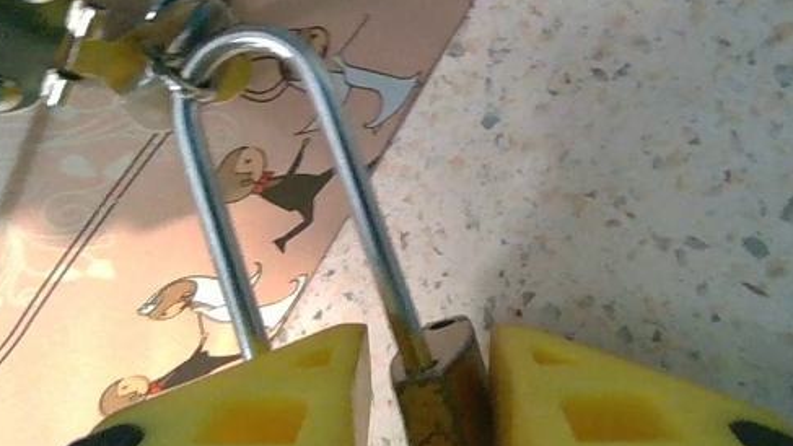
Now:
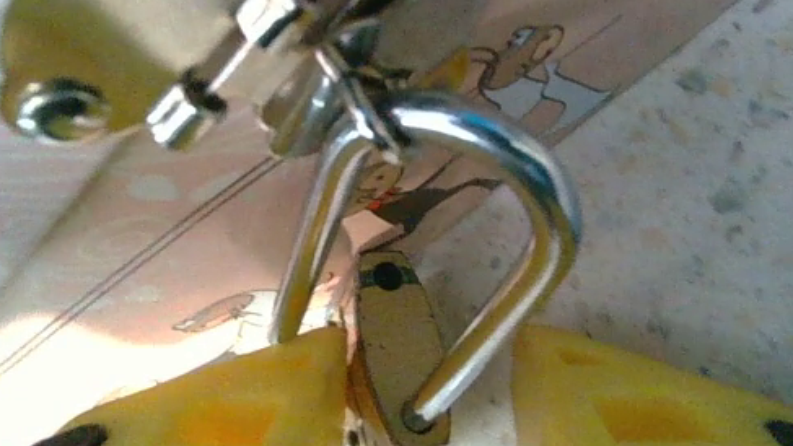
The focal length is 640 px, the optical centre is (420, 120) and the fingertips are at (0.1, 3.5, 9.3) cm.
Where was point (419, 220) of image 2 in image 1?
[312, 207]
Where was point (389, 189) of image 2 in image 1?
[263, 173]
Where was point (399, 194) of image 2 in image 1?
[276, 178]
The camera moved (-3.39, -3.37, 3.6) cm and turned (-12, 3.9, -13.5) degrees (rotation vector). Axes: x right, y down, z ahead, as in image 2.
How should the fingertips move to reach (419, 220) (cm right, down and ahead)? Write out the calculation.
Same point in image 1: (312, 207)
Lens distortion: small
Corrected for the turn = (312, 207) rotated by (12, -3.9, 13.5) degrees = (265, 41)
Disparity in y = 41 − 220 = -179 px
Pixels from centre = 41 − 120 = -79 px
Depth = (focal length × move down − pixels from centre × move ahead) ÷ disparity = (640 × (-3.37) − (-79) × 3.6) ÷ (-179) = (-2156.8 − (-284.4)) ÷ (-179) = -1872.4 ÷ (-179) = 10.5 cm
Right of the camera = (x − centre x) × depth ÷ focal length = (419 − 420) × 10.5 ÷ 640 = 0.0 cm
Down from the camera = (y − centre y) × depth ÷ focal length = (220 − 120) × 10.5 ÷ 640 = 1.6 cm
Offset = (right, down, depth) − fingertips = (0.0, 1.6, 10.5) − (0.1, 3.5, 9.3) = (-0.1, -1.9, 1.2) cm
Is that point where the fingertips would close? no
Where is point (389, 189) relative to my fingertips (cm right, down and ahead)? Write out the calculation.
Same point in image 1: (263, 173)
Lens distortion: small
Corrected for the turn = (263, 173) rotated by (12, -3.9, 13.5) degrees = (222, -5)
Disparity in y = -5 − 189 = -194 px
Pixels from centre = -5 − 120 = -125 px
Depth = (focal length × move down − pixels from centre × move ahead) ÷ disparity = (640 × (-3.37) − (-125) × 3.6) ÷ (-194) = (-2156.8 − (-450)) ÷ (-194) = -1706.8 ÷ (-194) = 8.8 cm
Right of the camera = (x − centre x) × depth ÷ focal length = (389 − 420) × 8.8 ÷ 640 = -0.4 cm
Down from the camera = (y − centre y) × depth ÷ focal length = (189 − 120) × 8.8 ÷ 640 = 0.9 cm
Offset = (right, down, depth) − fingertips = (-0.4, 0.9, 8.8) − (0.1, 3.5, 9.3) = (-0.5, -2.6, -0.5) cm
Is that point where the fingertips would close? no
